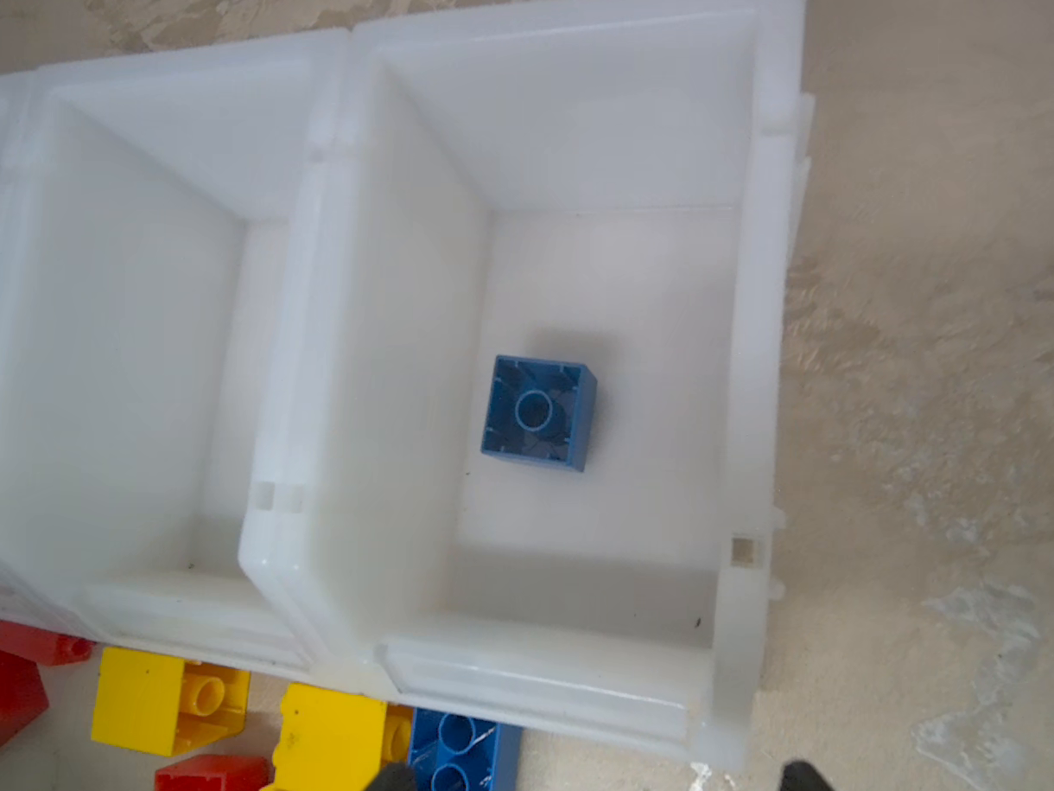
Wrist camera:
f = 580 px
(1) To get the yellow lego at (171, 704) more centred, should the arm rotate the camera a bit right?
Solution: no
(2) Cutting a strip off one side of this photo to lose the yellow lego at (171, 704) but keep the blue lego at (540, 411), which side should I cut, right or left?
Solution: left
